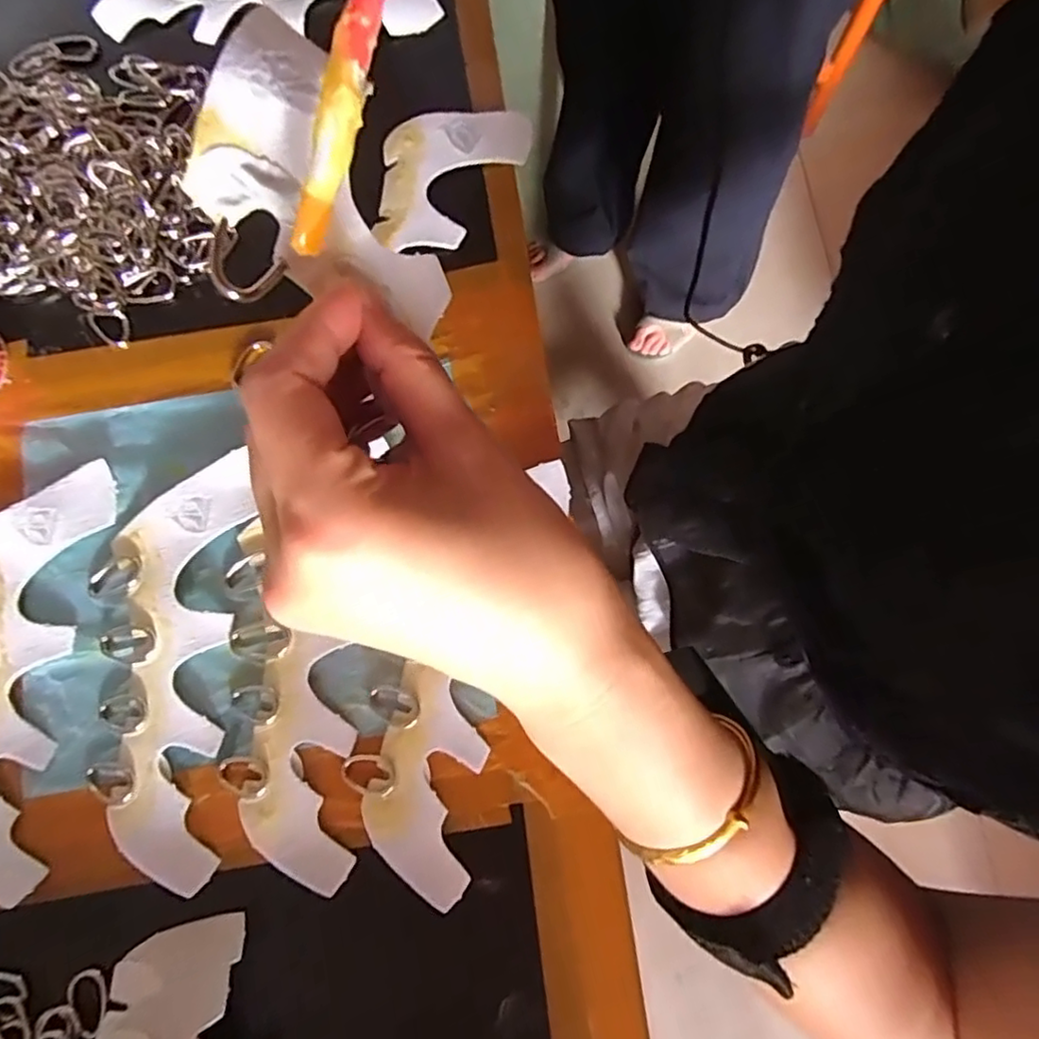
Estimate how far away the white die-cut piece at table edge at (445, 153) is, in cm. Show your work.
Opposite edges: (382, 152), (530, 152)
Physical size ≈ 9.1 cm
Size in the image = 530 − 382 = 148 px
Focal length ≈ 630 px
Distance from the camera = focal length × physical size ÷ size in the image = 630 × 9.1 ÷ 148 = 38.7 cm
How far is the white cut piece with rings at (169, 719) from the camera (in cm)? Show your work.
Opposite edges: (232, 451), (182, 896)
Physical size ≈ 23.5 cm
Size in the image = √((232 − 182)² + (896 − 451)²) = 448 px
Distance from the camera = focal length × physical size ÷ size in the image = 630 × 23.5 ÷ 448 = 33.0 cm
